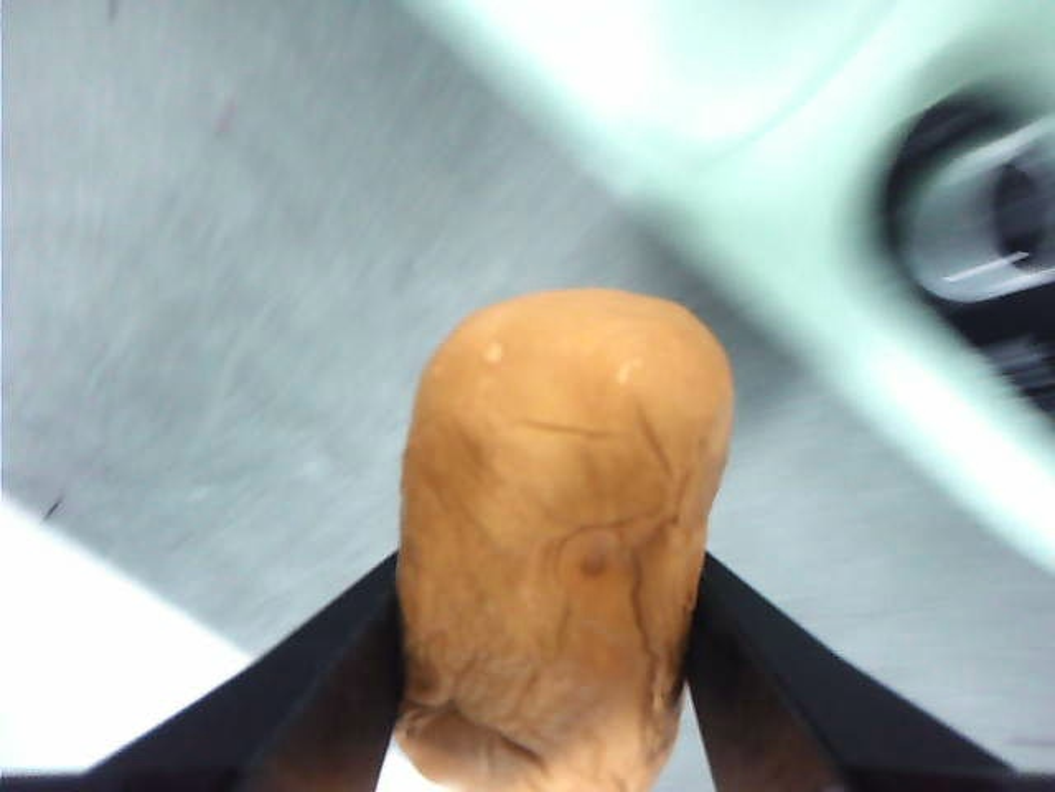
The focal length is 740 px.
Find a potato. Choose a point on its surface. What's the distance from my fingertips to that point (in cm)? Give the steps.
Where the fingertips would meet: pixel (546, 572), depth ≈ 12.3 cm
Potato: pixel (561, 528), depth ≈ 9.1 cm
Forward = object depth - fingertip depth = 9.1 - 12.3 = -3.2 cm
Right of the fingertips ≈ 0.2 cm
Down from the fingertips ≈ -1.3 cm
Distance = √(forward² + right² + down²) = √((-3.2)² + 0.2² + (-1.3)²) = 3.5 cm
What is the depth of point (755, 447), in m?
0.252
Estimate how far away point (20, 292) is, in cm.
23.8
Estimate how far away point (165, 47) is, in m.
0.221
